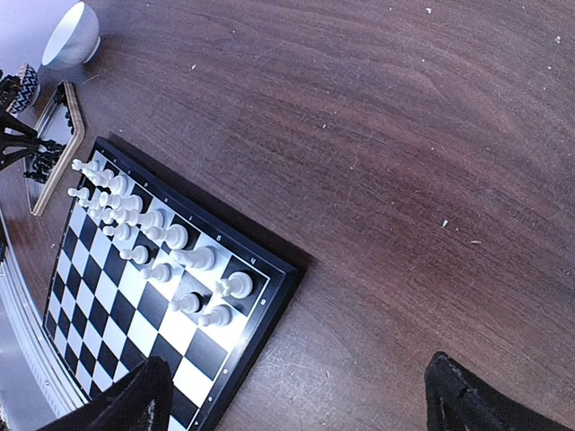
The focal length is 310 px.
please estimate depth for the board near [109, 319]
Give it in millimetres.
247
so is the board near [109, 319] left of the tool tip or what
yes
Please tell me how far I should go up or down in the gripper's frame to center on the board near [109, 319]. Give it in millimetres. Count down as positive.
106
